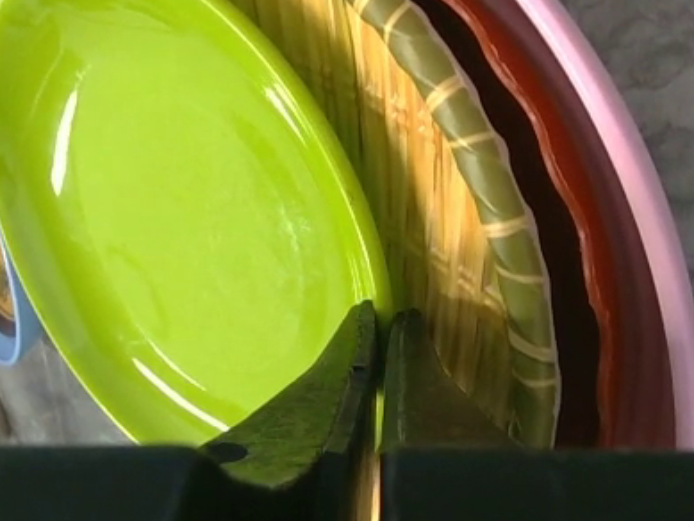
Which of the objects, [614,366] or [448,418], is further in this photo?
[614,366]

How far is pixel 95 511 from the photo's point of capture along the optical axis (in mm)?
34

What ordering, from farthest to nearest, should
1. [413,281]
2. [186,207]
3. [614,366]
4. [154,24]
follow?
[186,207] → [154,24] → [413,281] → [614,366]

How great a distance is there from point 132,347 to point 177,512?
0.682 feet

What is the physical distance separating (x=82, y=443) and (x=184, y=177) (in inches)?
13.17

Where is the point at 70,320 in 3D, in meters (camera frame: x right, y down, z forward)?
(-0.089, 0.019, 0.237)

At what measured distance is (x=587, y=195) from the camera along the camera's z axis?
0.102 m

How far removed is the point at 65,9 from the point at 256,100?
6.1cm

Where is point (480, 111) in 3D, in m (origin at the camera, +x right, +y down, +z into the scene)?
(0.021, -0.024, 0.109)

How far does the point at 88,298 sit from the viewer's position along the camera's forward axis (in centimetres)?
23.5

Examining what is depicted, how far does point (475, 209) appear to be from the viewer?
11.7 centimetres

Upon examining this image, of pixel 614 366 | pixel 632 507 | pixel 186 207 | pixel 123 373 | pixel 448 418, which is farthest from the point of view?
pixel 123 373

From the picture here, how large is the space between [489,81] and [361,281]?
0.051 metres

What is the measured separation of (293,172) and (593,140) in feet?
0.241

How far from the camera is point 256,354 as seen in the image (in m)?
0.194

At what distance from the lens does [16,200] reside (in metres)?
0.226

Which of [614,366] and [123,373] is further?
[123,373]

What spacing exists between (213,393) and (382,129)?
0.385 feet

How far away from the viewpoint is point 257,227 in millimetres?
173

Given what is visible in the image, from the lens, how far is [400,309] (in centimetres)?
14.1

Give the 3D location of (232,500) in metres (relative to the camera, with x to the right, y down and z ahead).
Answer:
(-0.007, 0.014, 0.042)

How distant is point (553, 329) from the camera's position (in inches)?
4.49

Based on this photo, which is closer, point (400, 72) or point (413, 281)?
point (400, 72)
